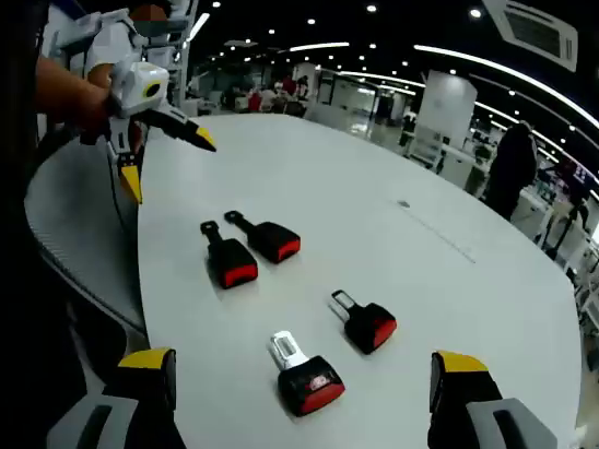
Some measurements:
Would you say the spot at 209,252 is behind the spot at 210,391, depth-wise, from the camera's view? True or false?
true
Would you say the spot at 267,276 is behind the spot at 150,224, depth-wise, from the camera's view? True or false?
false
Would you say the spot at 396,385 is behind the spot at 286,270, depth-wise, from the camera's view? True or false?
false
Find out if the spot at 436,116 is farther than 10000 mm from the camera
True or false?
false
